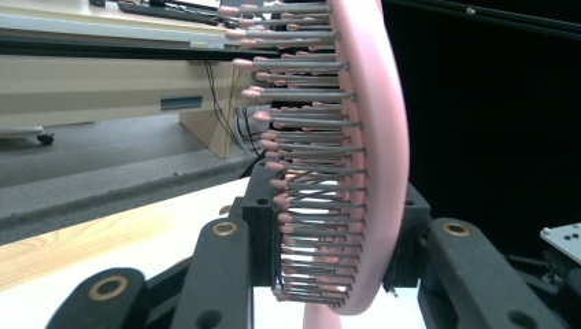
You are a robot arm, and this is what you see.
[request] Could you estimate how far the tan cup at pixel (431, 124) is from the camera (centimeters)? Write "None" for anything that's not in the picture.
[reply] None
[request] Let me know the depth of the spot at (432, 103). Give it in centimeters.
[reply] approximately 104.3 centimeters
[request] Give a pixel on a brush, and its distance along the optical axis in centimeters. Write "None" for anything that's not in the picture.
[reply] (356, 170), 6.9 centimeters
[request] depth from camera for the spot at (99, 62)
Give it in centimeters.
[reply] approximately 116.5 centimeters
